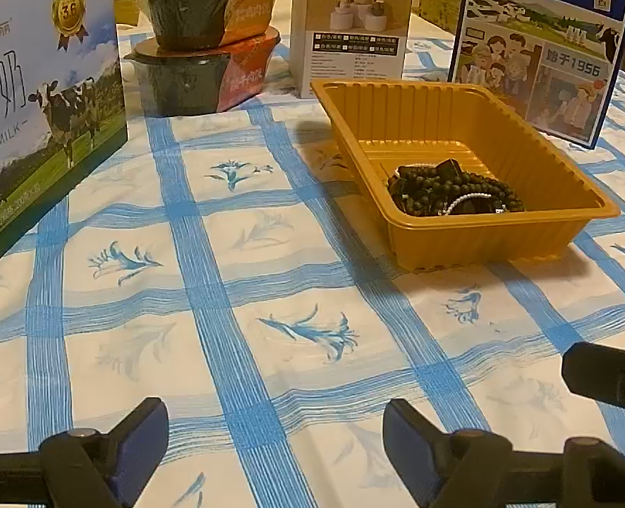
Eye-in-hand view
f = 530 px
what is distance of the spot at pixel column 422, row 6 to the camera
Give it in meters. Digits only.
1.168

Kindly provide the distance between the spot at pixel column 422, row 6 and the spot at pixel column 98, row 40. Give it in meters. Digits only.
0.962

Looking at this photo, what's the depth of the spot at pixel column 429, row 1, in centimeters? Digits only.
113.7

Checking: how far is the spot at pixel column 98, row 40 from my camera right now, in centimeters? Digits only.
43.2

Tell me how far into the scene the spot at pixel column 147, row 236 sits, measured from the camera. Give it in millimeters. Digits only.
400

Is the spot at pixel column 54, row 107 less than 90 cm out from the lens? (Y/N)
Y

